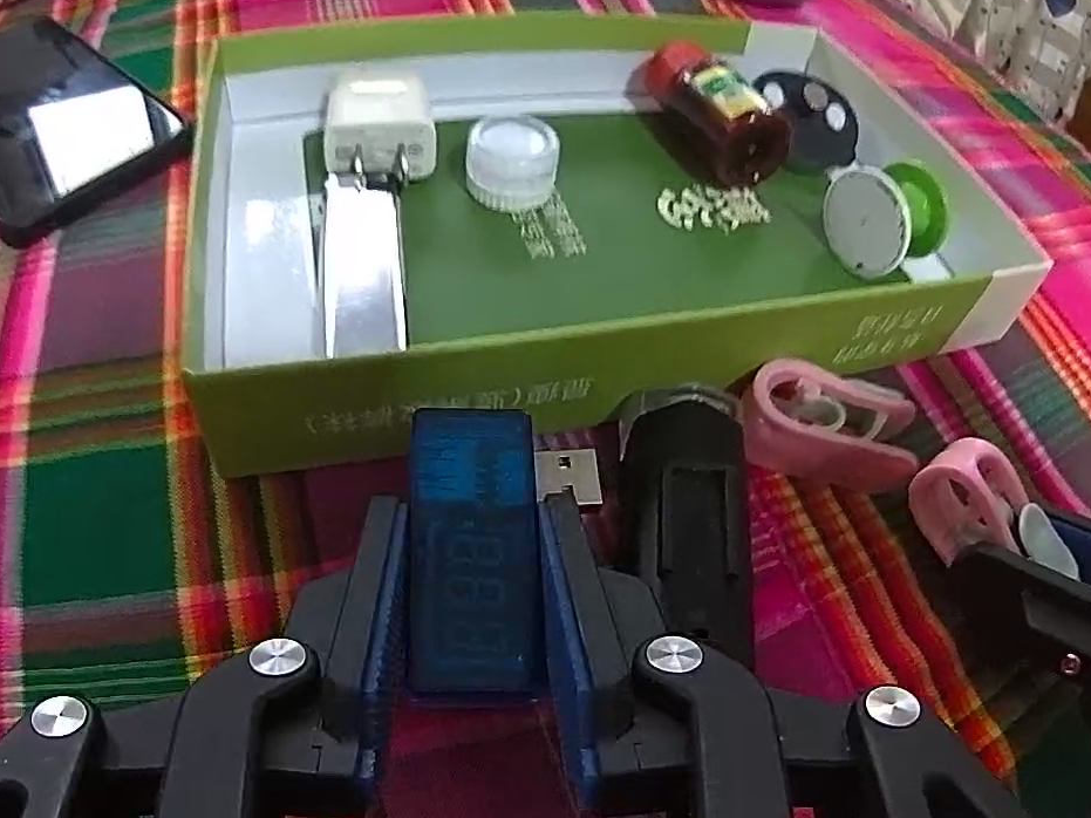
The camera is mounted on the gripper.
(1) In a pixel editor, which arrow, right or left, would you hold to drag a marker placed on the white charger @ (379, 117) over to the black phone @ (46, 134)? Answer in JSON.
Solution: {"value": "left"}
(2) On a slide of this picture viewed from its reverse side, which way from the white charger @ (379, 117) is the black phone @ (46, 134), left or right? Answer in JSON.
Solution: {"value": "right"}
